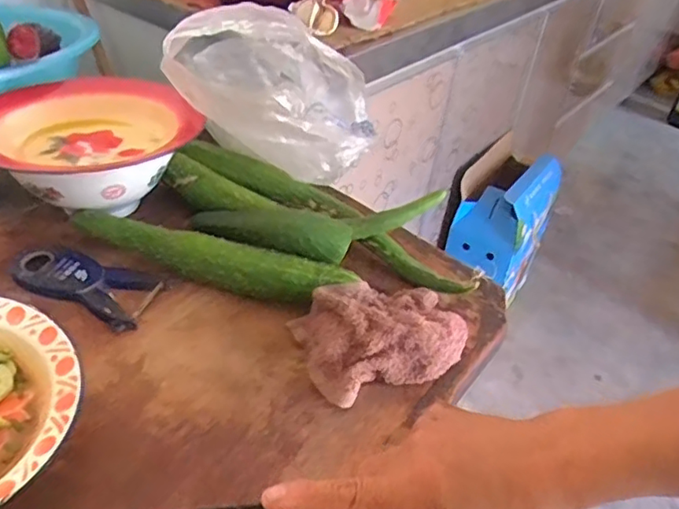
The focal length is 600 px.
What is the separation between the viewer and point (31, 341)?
489mm

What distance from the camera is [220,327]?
0.560m

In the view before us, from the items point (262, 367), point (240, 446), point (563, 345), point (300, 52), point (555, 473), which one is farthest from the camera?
point (563, 345)

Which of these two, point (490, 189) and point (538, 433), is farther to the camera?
point (490, 189)

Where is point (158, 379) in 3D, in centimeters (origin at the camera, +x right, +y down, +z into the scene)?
(-15.3, 10.6, 51.0)

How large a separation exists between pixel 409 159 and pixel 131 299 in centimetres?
72.9

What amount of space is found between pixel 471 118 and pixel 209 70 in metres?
0.921

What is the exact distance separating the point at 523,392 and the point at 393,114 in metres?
0.731

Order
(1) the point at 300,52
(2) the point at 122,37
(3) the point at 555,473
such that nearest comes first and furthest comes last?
(3) the point at 555,473
(1) the point at 300,52
(2) the point at 122,37

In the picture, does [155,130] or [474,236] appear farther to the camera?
[474,236]

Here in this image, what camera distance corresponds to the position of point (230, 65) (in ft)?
2.416

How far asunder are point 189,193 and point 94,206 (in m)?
0.106

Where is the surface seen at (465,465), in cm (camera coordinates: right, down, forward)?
(6.4, 10.7, 30.7)

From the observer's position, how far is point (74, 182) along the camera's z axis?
1.856ft

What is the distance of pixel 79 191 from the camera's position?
22.60 inches

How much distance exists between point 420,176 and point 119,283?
78.7 centimetres

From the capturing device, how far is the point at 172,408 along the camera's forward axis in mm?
487

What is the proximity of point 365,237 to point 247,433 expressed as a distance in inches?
9.50

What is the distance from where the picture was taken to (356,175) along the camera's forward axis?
3.295ft

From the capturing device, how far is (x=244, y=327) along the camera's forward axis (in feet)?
1.837

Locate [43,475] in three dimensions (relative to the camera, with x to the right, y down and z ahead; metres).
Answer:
(-0.206, 0.154, 0.421)

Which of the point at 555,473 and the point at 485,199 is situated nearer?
the point at 555,473

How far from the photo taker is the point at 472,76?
4.432 ft
